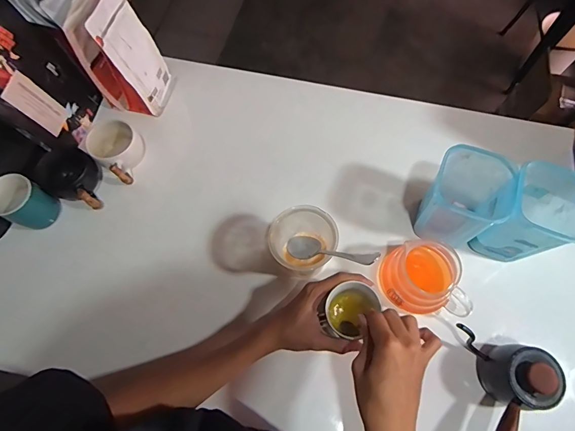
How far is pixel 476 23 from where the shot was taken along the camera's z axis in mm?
1781

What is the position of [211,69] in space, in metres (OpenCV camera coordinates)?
(-0.139, -0.272, 0.697)

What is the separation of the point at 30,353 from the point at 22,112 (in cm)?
35.3

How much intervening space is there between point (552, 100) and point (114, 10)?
5.009 ft

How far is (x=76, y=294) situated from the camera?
1.957ft

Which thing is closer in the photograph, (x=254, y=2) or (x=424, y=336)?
(x=424, y=336)

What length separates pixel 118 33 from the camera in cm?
56.2

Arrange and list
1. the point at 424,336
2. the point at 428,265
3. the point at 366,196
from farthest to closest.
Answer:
the point at 366,196 > the point at 428,265 > the point at 424,336

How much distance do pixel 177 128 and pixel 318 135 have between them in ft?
0.829

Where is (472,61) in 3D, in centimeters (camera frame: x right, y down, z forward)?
(94.5, -78.8, 179.5)

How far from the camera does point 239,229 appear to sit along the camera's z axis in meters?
0.591

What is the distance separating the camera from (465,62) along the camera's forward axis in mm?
1804

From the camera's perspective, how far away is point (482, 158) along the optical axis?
46.6 cm

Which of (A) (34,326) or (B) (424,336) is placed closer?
(B) (424,336)

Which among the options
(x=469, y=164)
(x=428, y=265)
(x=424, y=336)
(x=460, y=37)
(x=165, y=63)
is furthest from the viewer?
(x=460, y=37)

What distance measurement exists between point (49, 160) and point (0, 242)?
0.148 meters

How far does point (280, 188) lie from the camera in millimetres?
661

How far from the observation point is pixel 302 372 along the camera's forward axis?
1.679ft

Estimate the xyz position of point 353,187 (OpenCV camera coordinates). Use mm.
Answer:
(111, -47, 603)

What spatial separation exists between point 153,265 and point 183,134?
232 millimetres

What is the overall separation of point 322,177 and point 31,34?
1.587 ft

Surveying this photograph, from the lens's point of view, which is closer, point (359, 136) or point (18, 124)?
point (18, 124)

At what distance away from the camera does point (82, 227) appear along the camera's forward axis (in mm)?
615
